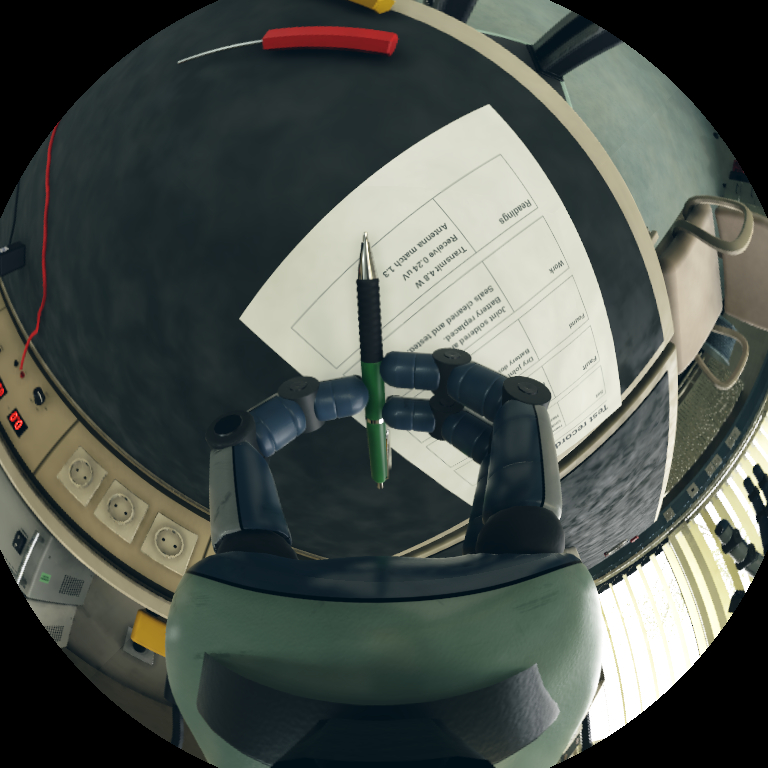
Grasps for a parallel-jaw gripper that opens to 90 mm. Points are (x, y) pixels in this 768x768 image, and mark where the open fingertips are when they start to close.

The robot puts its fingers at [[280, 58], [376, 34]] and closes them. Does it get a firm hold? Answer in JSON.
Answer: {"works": false, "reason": "slips"}

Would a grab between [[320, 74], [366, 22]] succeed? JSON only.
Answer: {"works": true}

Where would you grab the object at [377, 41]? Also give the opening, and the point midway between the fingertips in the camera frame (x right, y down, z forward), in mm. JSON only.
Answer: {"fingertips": [[317, 72], [337, 20]], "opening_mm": 59, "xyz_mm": [-33, -201, 42]}

